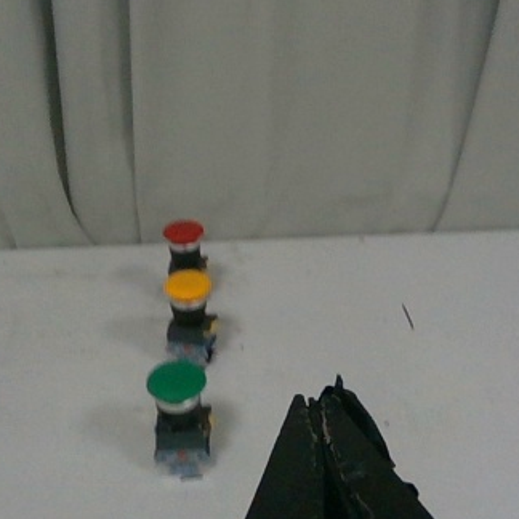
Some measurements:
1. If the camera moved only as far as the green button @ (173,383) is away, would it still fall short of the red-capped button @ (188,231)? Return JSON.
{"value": "yes"}
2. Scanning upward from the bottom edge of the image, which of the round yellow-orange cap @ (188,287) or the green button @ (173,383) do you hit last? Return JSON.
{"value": "the round yellow-orange cap"}
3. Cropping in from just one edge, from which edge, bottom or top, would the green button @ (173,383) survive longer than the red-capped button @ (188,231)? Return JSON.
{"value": "top"}
